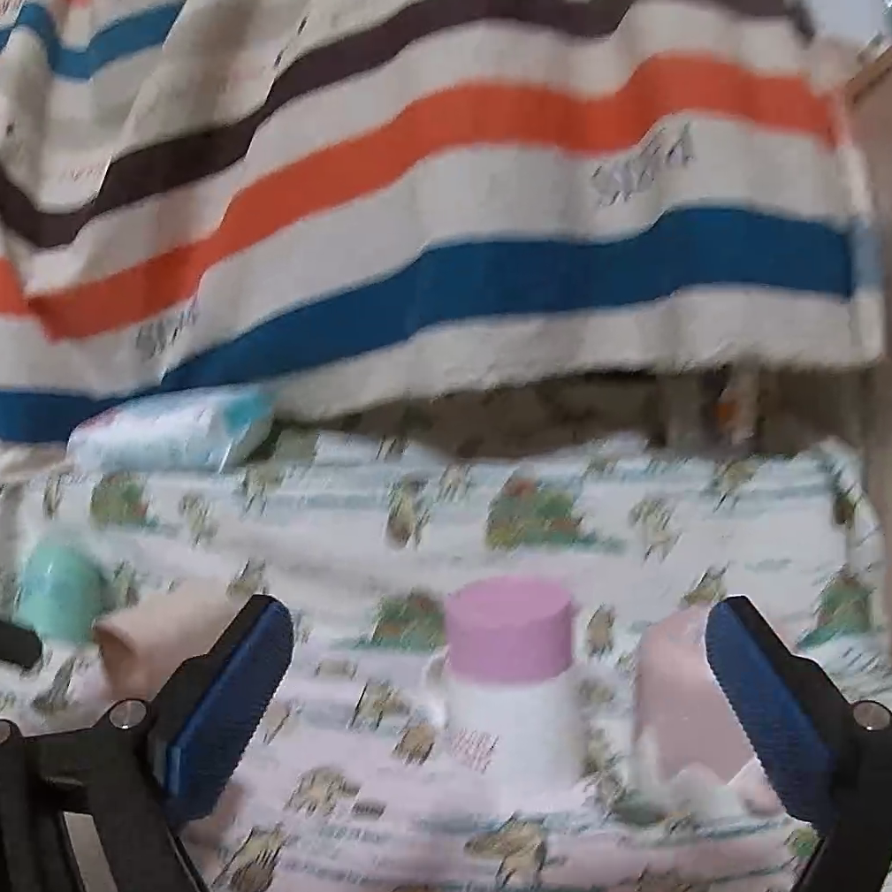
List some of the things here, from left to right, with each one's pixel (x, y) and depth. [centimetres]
- mint green cup: [63, 591], 37.0 cm
- pink toilet paper roll: [141, 645], 27.6 cm
- white bottle with pink lid: [503, 689], 23.8 cm

